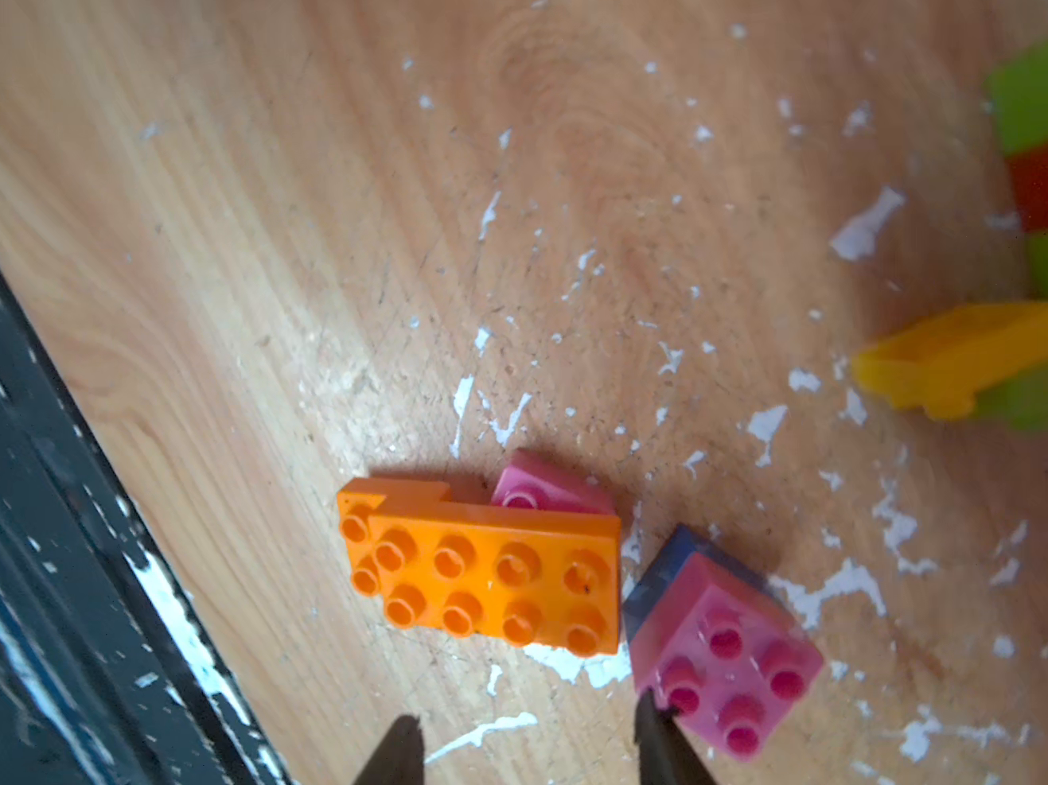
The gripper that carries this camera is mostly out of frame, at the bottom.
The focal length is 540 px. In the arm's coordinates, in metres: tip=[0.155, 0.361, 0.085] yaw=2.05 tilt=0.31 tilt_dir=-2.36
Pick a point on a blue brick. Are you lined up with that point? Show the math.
Blue brick: pixel (659, 574)
Spot straight below the gripper: (549, 641)
Offset right in the image ≈ 0.028 m
Offset up in the image ≈ 0.007 m
Image right, in the arm's axes = (cos(yaw), sin(yaw)) = (cos(2.05), sin(2.05)) = (-0.461, 0.887)
Image up, in the arm's axes = (-sin(yaw), cos(yaw)) = (-0.887, -0.461)
Move = offset right * image right + offset up * image up = 0.028 * (-0.461, 0.887) + 0.007 * (-0.887, -0.461) = (-0.019, 0.022) m
Target = tip + move = (0.155, 0.361) + (-0.019, 0.022) = (0.136, 0.383) m
Length of the move = sqrt((-0.019)^2 + 0.022^2) = 0.029 m
Lined up (within 0.02 m)? 0.029 >= 0.02, so no
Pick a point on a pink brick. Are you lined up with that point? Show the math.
Pink brick: pixel (725, 649)
Spot straight below the gripper: (549, 641)
Offset right in the image ≈ 0.039 m
Offset up in the image ≈ 0.004 m
Image right, in the arm's axes = (cos(yaw), sin(yaw)) = (cos(2.05), sin(2.05)) = (-0.461, 0.887)
Image up, in the arm's axes = (-sin(yaw), cos(yaw)) = (-0.887, -0.461)
Move = offset right * image right + offset up * image up = 0.039 * (-0.461, 0.887) + 0.004 * (-0.887, -0.461) = (-0.022, 0.033) m
Target = tip + move = (0.155, 0.361) + (-0.022, 0.033) = (0.133, 0.394) m
Length of the move = sqrt((-0.022)^2 + 0.033^2) = 0.040 m
Lined up (within 0.02 m)? 0.040 >= 0.02, so no
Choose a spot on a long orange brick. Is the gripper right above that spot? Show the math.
Long orange brick: pixel (485, 580)
Spot straight below the gripper: (549, 641)
Offset right in the image ≈ -0.016 m
Offset up in the image ≈ 0.013 m
Image right, in the arm's axes = (cos(yaw), sin(yaw)) = (cos(2.05), sin(2.05)) = (-0.461, 0.887)
Image up, in the arm's axes = (-sin(yaw), cos(yaw)) = (-0.887, -0.461)
Move = offset right * image right + offset up * image up = -0.016 * (-0.461, 0.887) + 0.013 * (-0.887, -0.461) = (-0.004, -0.020) m
Target = tip + move = (0.155, 0.361) + (-0.004, -0.020) = (0.151, 0.341) m
Length of the move = sqrt((-0.004)^2 + (-0.020)^2) = 0.02040 m
Lined up (within 0.02 m)? 0.02040 >= 0.02, so no
